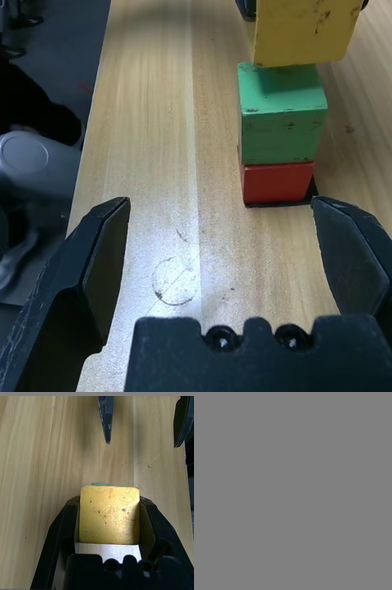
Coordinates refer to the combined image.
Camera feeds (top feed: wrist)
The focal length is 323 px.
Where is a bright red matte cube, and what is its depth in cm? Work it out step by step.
Position in the image: (277, 180)
Edges: (243, 185), (311, 181)
Span in the image = √((311 - 243)² + (185 - 181)²) = 68 px
Actual span ≈ 4.0 cm
Depth = focal length × actual span / span in the image = 323 × 4.0 / 68 = 19.0 cm
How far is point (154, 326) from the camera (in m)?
0.061
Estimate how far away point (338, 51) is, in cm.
13.6
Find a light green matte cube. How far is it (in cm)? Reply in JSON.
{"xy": [282, 113], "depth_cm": 14.8}
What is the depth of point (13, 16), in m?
1.760
